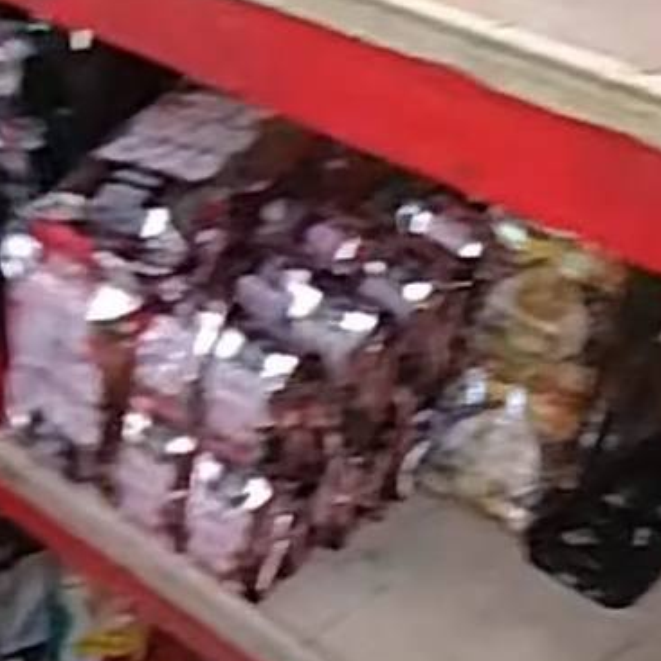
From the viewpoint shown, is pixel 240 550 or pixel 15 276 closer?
pixel 240 550

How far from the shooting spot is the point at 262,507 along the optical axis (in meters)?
0.831

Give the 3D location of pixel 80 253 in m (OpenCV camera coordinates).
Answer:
(-0.154, -0.046, 0.910)

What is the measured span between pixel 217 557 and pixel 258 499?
0.049m

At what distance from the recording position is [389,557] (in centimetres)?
89.9

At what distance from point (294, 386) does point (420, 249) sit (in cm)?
13.3

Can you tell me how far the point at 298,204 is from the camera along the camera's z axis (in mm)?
927

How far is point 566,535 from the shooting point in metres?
0.873

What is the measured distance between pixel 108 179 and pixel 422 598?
0.332 meters

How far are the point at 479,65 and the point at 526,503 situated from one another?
1.361ft

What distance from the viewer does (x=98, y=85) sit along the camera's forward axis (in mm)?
1242

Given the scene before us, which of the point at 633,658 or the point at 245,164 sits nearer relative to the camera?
the point at 633,658

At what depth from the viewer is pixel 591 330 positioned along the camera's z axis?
0.855m

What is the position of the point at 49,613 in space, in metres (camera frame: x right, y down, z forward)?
(-0.272, 0.274, 1.393)

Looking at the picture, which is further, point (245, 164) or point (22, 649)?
point (22, 649)

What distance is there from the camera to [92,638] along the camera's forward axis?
1.298 metres

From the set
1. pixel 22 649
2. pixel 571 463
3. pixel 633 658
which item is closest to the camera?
pixel 633 658

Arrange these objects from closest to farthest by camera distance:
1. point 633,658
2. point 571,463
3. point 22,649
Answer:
point 633,658 → point 571,463 → point 22,649

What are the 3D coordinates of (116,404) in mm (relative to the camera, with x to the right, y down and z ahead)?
(-133, 47, 907)

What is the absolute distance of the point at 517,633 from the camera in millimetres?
835

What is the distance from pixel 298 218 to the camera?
0.928 meters

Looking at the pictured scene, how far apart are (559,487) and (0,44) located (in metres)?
0.594

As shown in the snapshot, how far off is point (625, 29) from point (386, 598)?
411 millimetres
